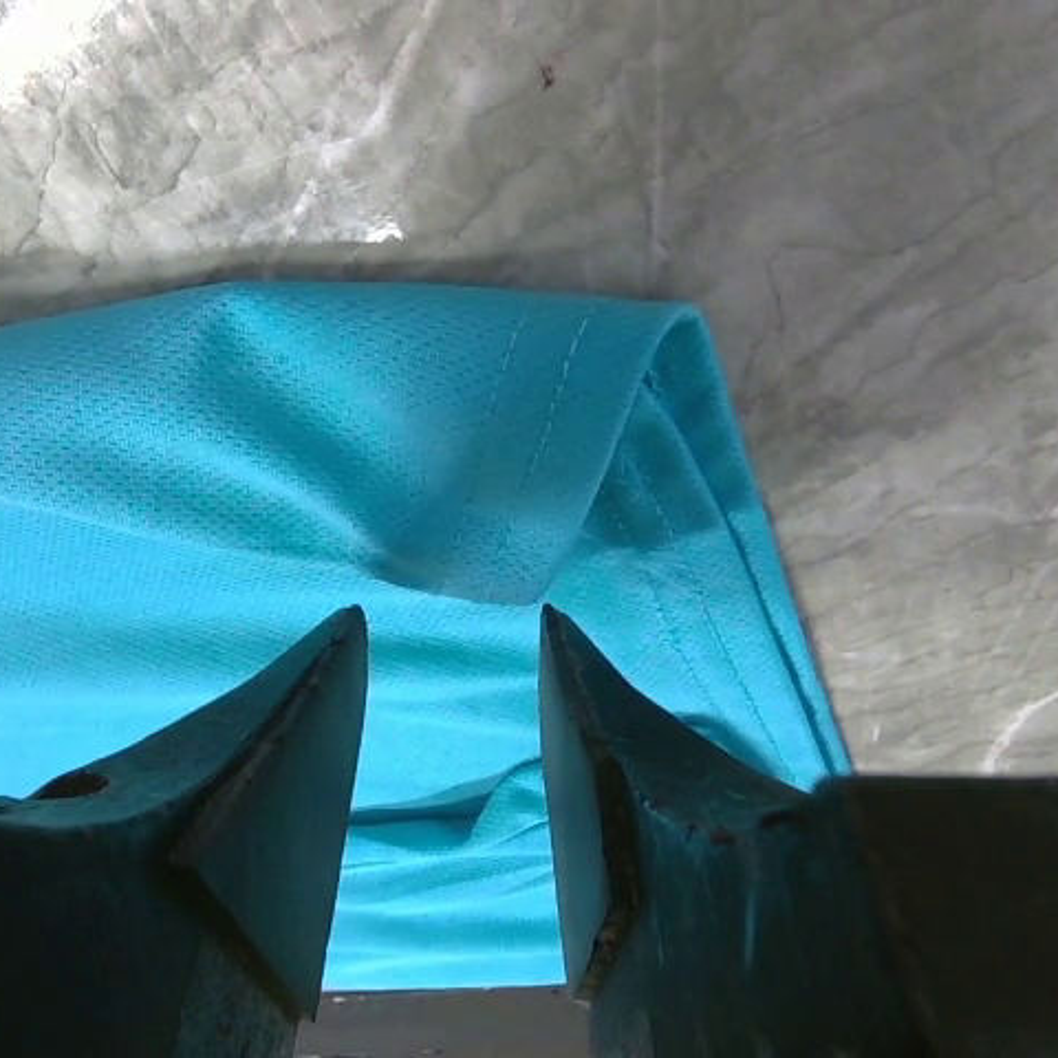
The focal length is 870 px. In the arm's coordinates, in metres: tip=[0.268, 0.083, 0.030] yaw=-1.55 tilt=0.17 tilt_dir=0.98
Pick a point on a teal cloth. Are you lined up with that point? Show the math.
Teal cloth: at (38, 534)
Going straight down, the gripper lands at: (467, 550)
Offset right in the image ≈ -0.077 m
Offset up in the image ≈ 0.007 m
Image right, in the arm's axes = (cos(yaw), sin(yaw)) = (cos(-1.55), sin(-1.55)) = (0.021, -1.000)
Image up, in the arm's axes = (-sin(yaw), cos(yaw)) = (1.000, 0.021)
Move = offset right · image right + offset up · image up = -0.077 · (0.021, -1.000) + 0.007 · (1.000, 0.021) = (0.005, 0.077) m
Goal = tip + move = (0.268, 0.083) + (0.005, 0.077) = (0.273, 0.160) m
Distance to move = √(0.005² + 0.077²) = 0.077 m
Lined up (within 0.02 m)? 0.077 ≥ 0.02, so no
